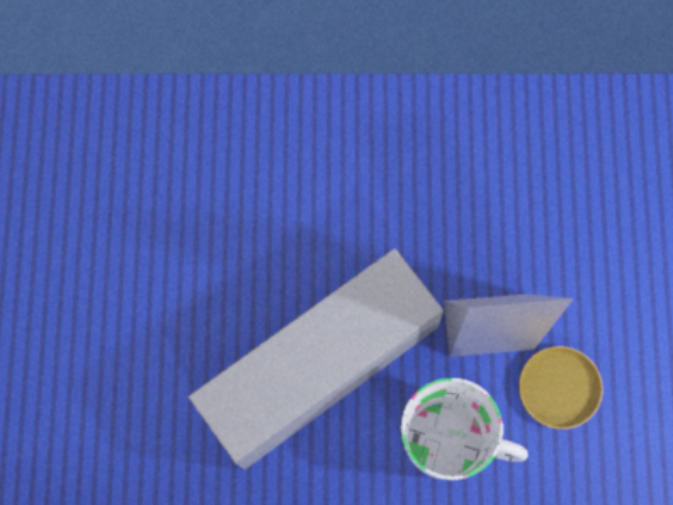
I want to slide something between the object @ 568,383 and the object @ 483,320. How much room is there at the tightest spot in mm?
6 millimeters
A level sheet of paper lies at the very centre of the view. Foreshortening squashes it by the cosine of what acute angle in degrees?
17 degrees
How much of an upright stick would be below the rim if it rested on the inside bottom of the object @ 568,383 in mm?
11 millimeters
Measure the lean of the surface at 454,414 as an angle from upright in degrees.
89 degrees
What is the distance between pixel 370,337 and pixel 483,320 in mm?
116 millimeters
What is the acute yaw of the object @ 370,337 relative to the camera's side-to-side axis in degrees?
36 degrees
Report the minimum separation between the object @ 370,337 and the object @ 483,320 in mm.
8 millimeters
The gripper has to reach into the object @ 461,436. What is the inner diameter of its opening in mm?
80 millimeters
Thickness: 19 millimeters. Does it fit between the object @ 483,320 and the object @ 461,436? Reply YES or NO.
YES
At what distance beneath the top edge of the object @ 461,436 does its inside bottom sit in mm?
81 millimeters
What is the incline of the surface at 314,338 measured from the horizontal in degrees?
0 degrees
